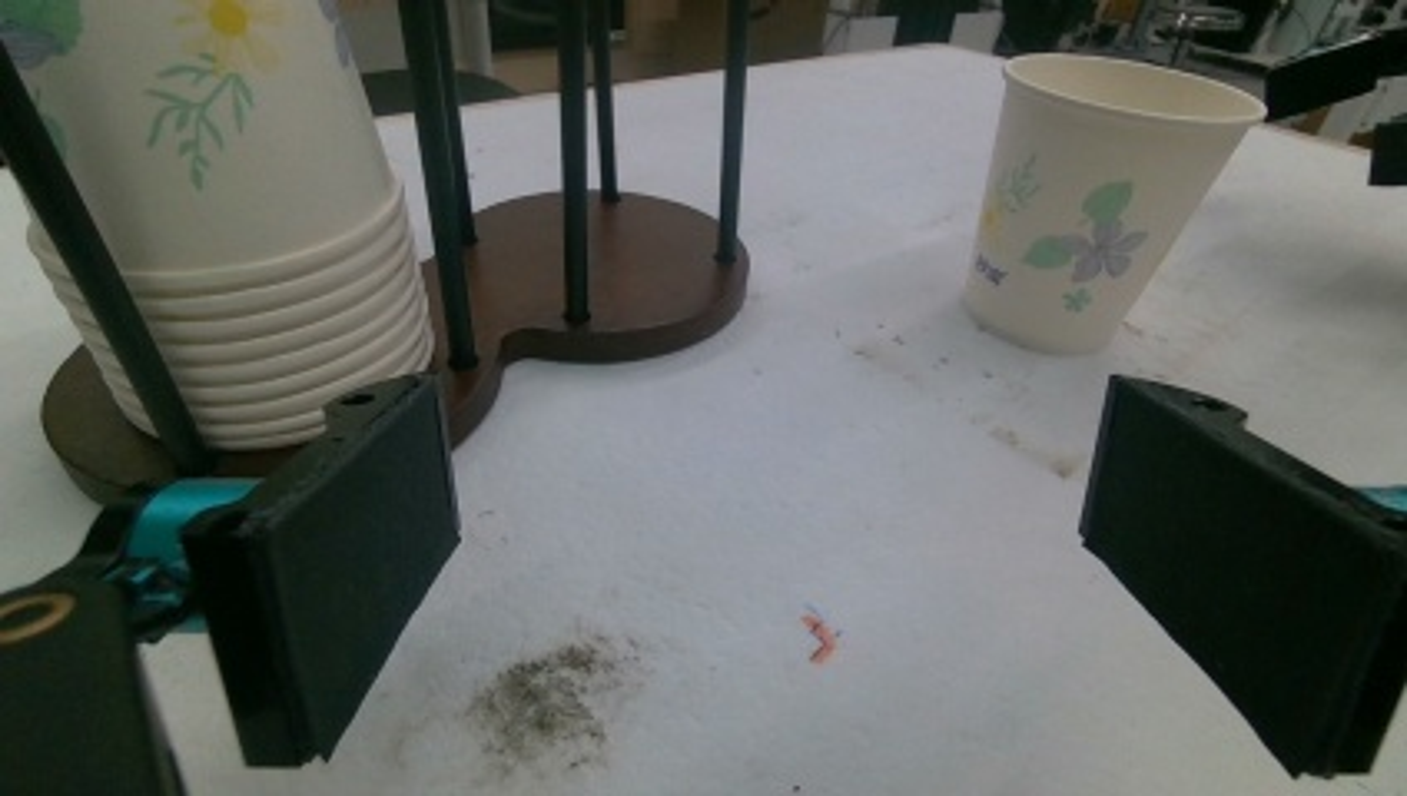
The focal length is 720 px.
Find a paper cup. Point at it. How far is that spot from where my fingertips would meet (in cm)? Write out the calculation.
Where the fingertips would meet: at (765, 445), depth ≈ 11.4 cm
Paper cup: at (1119, 131), depth ≈ 19.3 cm
Forward = object depth − fingertip depth = 19.3 − 11.4 = 7.9 cm
Right of the fingertips ≈ 10.3 cm
Down from the fingertips ≈ -7.9 cm
Distance = √(forward² + right² + down²) = √(7.9² + 10.3² + (-7.9)²) = 15.2 cm
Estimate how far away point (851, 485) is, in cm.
18.3
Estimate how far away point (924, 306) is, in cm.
26.2
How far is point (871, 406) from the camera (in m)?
0.210
